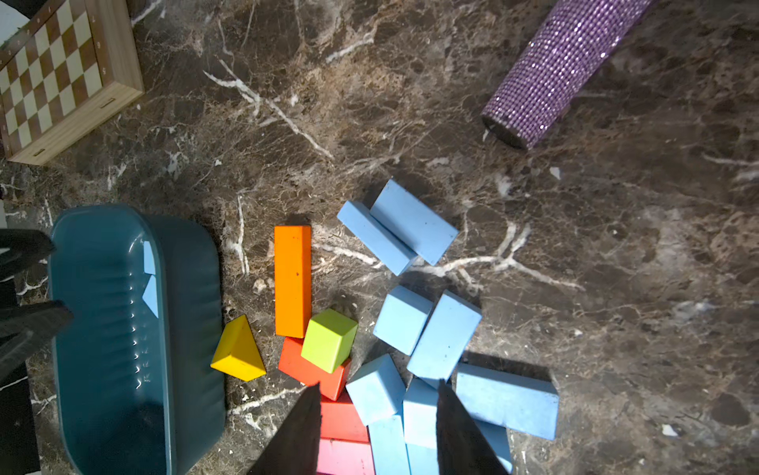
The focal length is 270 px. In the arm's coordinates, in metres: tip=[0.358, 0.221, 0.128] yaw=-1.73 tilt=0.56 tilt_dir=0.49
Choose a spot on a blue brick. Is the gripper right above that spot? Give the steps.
Blue brick: pixel (407, 309)
Going straight down, the gripper lands at: (424, 323)
Offset right in the picture: about -0.011 m
Offset up in the picture: about 0.007 m
Picture right, in the arm's axes = (cos(yaw), sin(yaw)) = (cos(-1.73), sin(-1.73)) = (-0.159, -0.987)
Picture up, in the arm's axes = (-sin(yaw), cos(yaw)) = (0.987, -0.159)
Move = offset right * picture right + offset up * picture up = -0.011 * (-0.159, -0.987) + 0.007 * (0.987, -0.159) = (0.009, 0.010) m
New position = tip + move = (0.358, 0.221) + (0.009, 0.010) = (0.367, 0.231) m
Distance to move = sqrt(0.009^2 + 0.010^2) = 0.013 m
Lined up (within 0.02 m)? 0.013 < 0.02, so yes
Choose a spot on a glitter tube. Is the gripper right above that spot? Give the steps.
Glitter tube: pixel (583, 28)
Going straight down, the gripper lands at: (424, 323)
Offset right in the picture: about 0.080 m
Offset up in the picture: about 0.150 m
Picture right, in the arm's axes = (cos(yaw), sin(yaw)) = (cos(-1.73), sin(-1.73)) = (-0.159, -0.987)
Picture up, in the arm's axes = (-sin(yaw), cos(yaw)) = (0.987, -0.159)
Move = offset right * picture right + offset up * picture up = 0.080 * (-0.159, -0.987) + 0.150 * (0.987, -0.159) = (0.135, -0.103) m
New position = tip + move = (0.358, 0.221) + (0.135, -0.103) = (0.493, 0.118) m
Distance to move = sqrt(0.135^2 + (-0.103)^2) = 0.170 m
Lined up (within 0.02 m)? 0.170 >= 0.02, so no
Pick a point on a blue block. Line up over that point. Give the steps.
Blue block: pixel (404, 215)
Going straight down, the gripper lands at: (424, 323)
Offset right in the picture: about -0.017 m
Offset up in the picture: about 0.067 m
Picture right, in the arm's axes = (cos(yaw), sin(yaw)) = (cos(-1.73), sin(-1.73)) = (-0.159, -0.987)
Picture up, in the arm's axes = (-sin(yaw), cos(yaw)) = (0.987, -0.159)
Move = offset right * picture right + offset up * picture up = -0.017 * (-0.159, -0.987) + 0.067 * (0.987, -0.159) = (0.069, 0.006) m
New position = tip + move = (0.358, 0.221) + (0.069, 0.006) = (0.427, 0.227) m
Distance to move = sqrt(0.069^2 + 0.006^2) = 0.069 m
Lined up before moving (within 0.02 m)? 0.069 >= 0.02, so no
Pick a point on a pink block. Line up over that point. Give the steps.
Pink block: pixel (344, 457)
Going straight down, the gripper lands at: (424, 323)
Offset right in the picture: about -0.068 m
Offset up in the picture: about -0.115 m
Picture right, in the arm's axes = (cos(yaw), sin(yaw)) = (cos(-1.73), sin(-1.73)) = (-0.159, -0.987)
Picture up, in the arm's axes = (-sin(yaw), cos(yaw)) = (0.987, -0.159)
Move = offset right * picture right + offset up * picture up = -0.068 * (-0.159, -0.987) + (-0.115) * (0.987, -0.159) = (-0.103, 0.085) m
New position = tip + move = (0.358, 0.221) + (-0.103, 0.085) = (0.255, 0.306) m
Distance to move = sqrt((-0.103)^2 + 0.085^2) = 0.134 m
Lined up before moving (within 0.02 m)? 0.134 >= 0.02, so no
